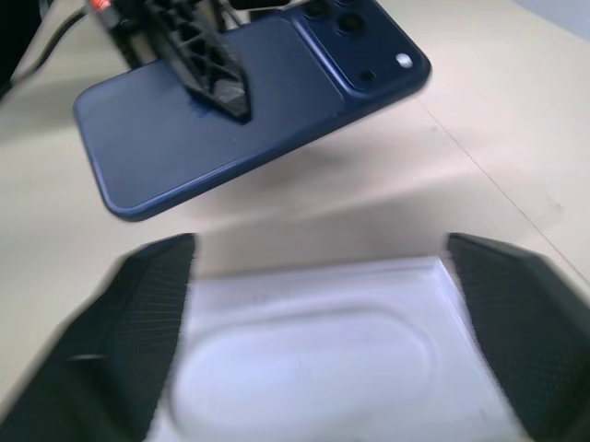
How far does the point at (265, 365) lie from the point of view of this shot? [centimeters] Approximately 16.9 cm
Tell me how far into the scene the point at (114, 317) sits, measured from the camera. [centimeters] Approximately 6.1 cm
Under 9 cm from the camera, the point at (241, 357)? No
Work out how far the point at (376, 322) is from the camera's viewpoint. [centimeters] Approximately 18.8 cm
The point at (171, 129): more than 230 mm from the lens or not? No
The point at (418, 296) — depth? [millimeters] Approximately 200 mm
